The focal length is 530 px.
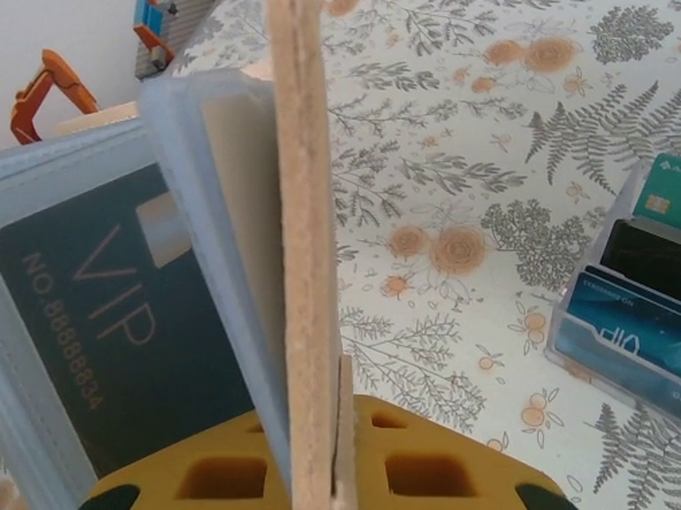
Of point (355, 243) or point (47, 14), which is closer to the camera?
point (355, 243)

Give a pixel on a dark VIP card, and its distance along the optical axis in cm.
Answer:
[108,316], 10.9 cm

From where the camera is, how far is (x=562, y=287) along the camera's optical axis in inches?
14.12

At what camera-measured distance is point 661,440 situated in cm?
29.9

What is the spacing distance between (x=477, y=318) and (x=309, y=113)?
33.8 centimetres

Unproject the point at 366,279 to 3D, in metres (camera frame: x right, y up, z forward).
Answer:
(0.020, -0.019, 0.425)

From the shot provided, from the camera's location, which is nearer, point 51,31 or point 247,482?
point 247,482

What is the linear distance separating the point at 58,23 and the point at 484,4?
20.71 inches

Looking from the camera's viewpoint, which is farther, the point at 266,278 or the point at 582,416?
the point at 582,416

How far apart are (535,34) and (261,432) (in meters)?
0.48

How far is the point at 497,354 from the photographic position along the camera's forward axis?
14.04 inches

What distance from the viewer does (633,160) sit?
0.38 m

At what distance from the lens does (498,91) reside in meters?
0.45

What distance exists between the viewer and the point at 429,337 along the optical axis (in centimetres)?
38.2

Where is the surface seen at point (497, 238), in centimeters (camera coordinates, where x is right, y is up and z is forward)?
(11.6, 1.3, 39.4)

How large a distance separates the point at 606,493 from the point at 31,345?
1.011 feet

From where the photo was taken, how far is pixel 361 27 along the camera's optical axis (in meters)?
0.57

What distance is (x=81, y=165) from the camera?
4.14 inches
